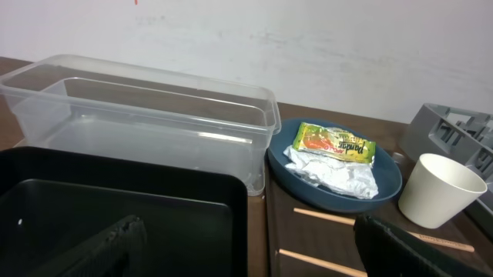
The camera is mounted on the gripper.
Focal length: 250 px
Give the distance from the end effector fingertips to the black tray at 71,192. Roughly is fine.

Roughly 28 centimetres.

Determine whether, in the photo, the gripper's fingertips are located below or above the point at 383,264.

In the photo, the gripper's fingertips are above the point at 383,264.

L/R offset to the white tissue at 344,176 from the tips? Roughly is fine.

Something like 14 centimetres to the right.

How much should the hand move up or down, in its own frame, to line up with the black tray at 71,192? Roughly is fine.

Shift 11 centimetres down.

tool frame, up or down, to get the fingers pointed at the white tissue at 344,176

You'd move down.

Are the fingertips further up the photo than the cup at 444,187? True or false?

False.

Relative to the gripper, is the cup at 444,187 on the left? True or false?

False.

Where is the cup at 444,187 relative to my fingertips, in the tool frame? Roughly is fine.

Shift 24 centimetres to the right, 11 centimetres down and 17 centimetres forward.

